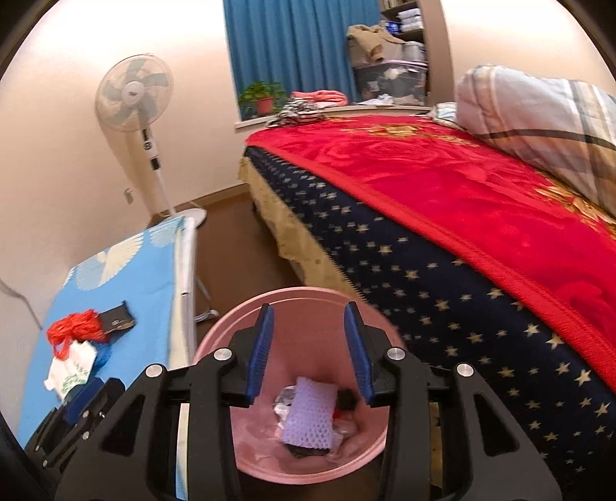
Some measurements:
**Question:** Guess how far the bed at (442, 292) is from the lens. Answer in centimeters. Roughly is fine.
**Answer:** 16 cm

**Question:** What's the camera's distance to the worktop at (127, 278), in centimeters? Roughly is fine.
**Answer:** 40 cm

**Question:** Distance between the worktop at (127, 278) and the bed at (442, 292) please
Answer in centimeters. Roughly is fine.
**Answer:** 54 cm

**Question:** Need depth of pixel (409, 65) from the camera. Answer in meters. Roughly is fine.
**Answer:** 1.49 m

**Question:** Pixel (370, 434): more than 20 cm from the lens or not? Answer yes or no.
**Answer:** Yes

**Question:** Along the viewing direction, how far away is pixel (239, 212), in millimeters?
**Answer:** 1403 mm

